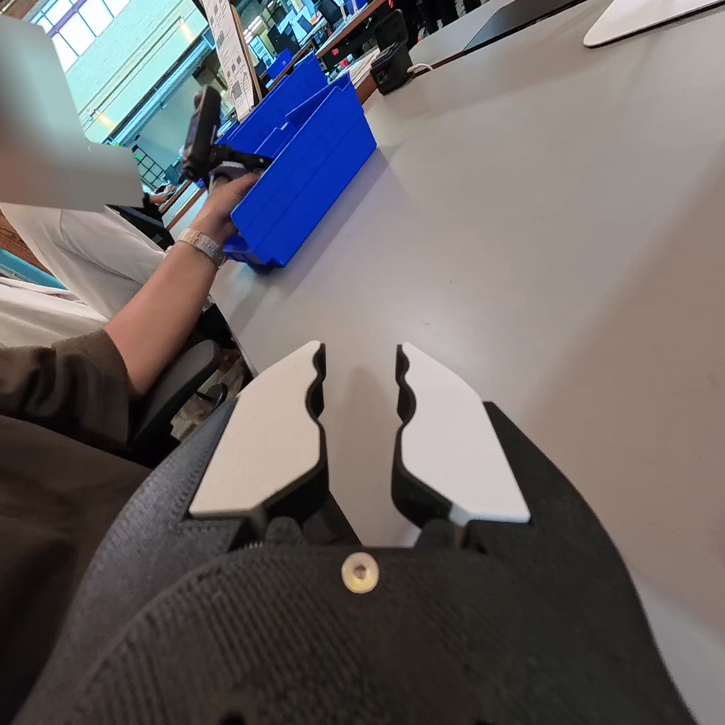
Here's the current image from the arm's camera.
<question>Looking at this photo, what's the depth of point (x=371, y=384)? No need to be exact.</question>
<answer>0.24 m</answer>
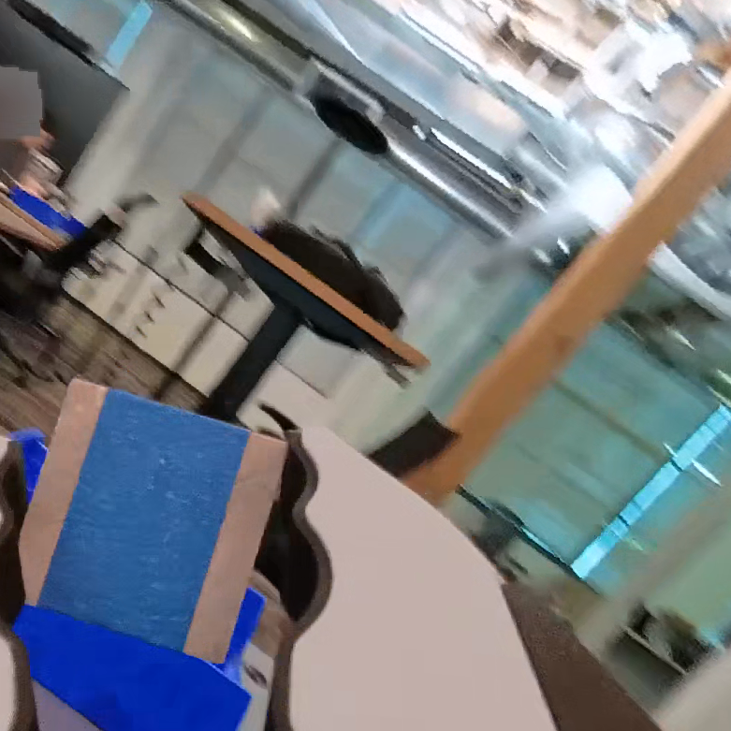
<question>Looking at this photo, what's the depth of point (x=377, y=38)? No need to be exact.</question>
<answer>5.60 m</answer>
